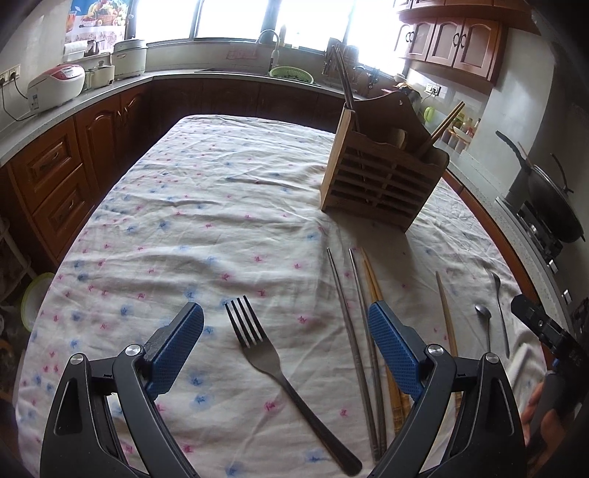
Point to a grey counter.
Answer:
[74, 107]

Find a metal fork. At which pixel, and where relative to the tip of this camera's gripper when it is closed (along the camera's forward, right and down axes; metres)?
[279,371], offset (0.021, -0.003, 0.064)

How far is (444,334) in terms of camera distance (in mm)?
195

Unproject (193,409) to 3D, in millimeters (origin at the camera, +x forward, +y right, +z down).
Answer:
(116, -62, 116)

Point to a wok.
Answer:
(552, 198)

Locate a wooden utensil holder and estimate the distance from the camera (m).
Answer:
(383, 176), 0.259 m

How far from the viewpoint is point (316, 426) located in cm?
12.3

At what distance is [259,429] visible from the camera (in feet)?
0.38

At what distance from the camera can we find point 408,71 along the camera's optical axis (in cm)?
144.9

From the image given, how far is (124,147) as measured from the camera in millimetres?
968

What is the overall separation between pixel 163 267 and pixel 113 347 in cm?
9.0

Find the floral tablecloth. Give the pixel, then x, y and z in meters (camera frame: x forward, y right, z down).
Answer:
(206, 205), at (0.263, -0.093, -0.043)

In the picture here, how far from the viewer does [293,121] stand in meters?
1.28

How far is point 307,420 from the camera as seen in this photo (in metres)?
0.13

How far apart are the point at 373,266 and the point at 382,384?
0.443 feet

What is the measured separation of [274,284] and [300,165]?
249 millimetres

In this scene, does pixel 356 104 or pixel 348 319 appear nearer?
pixel 348 319

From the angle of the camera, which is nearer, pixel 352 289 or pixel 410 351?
pixel 410 351

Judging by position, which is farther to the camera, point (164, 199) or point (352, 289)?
point (164, 199)

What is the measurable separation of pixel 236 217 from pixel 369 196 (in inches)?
6.76

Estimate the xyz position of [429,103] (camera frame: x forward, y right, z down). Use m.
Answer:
(1.264, 1.142, -1.083)

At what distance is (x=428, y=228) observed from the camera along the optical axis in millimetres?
336
